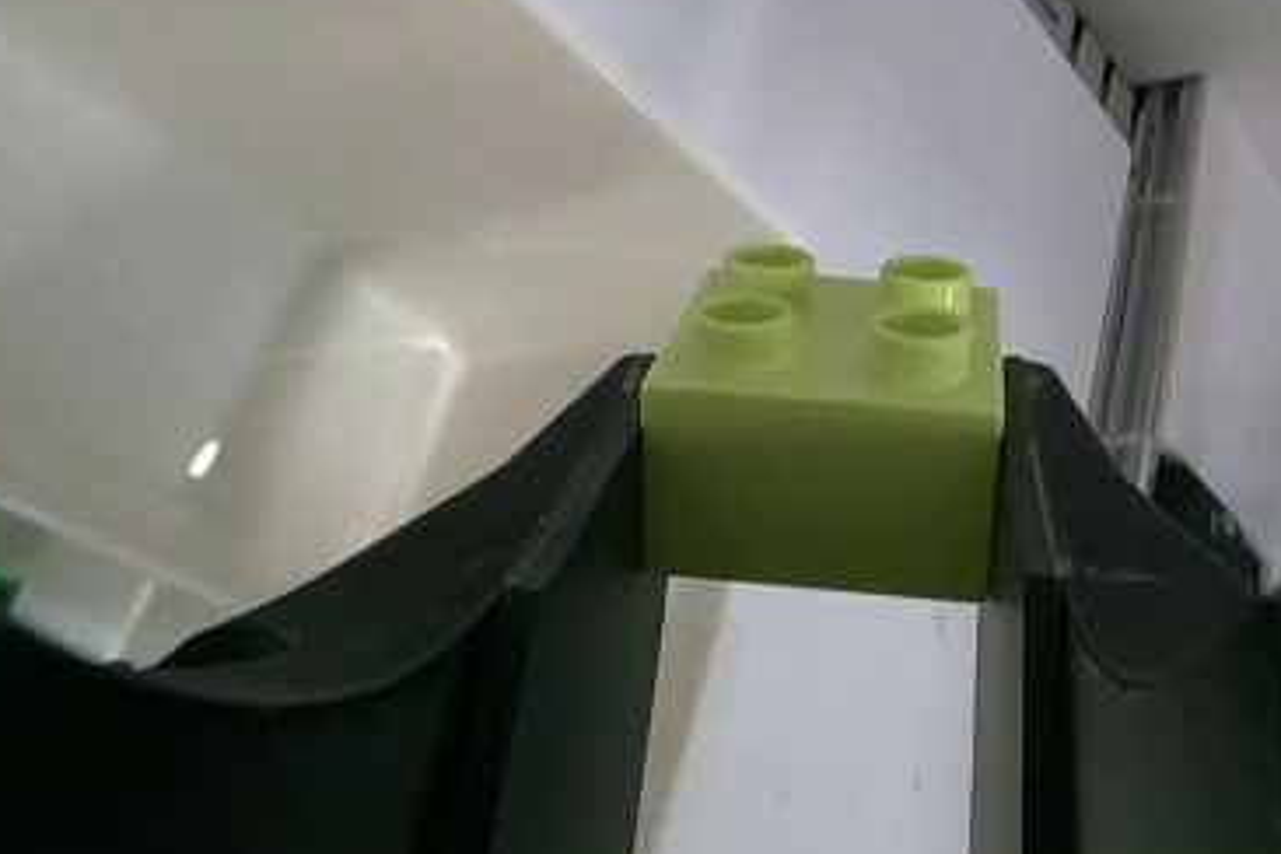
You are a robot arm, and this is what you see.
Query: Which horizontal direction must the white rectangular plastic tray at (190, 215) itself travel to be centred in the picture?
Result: Right.
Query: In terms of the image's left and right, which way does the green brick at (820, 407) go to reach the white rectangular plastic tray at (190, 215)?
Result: Left.
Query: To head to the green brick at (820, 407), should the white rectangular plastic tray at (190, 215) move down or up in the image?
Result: Down.
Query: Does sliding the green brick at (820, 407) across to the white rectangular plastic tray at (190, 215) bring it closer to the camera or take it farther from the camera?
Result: Farther.
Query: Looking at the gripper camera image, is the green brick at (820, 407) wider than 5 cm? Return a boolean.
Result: False
